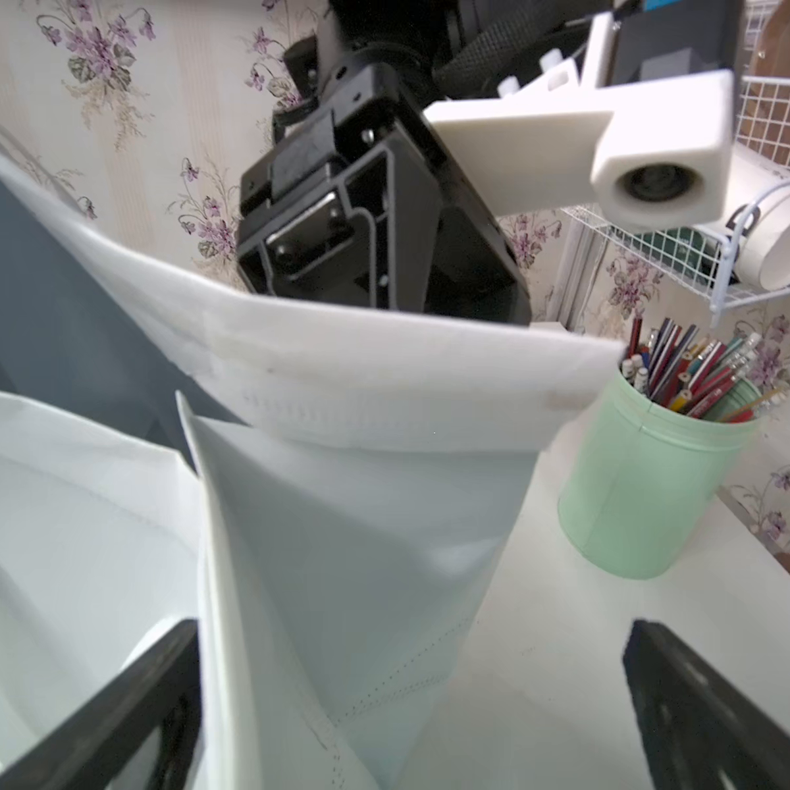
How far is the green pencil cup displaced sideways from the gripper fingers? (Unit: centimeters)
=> 16.8 centimetres to the right.
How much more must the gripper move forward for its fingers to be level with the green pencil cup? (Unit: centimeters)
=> Roughly 19.7 centimetres.
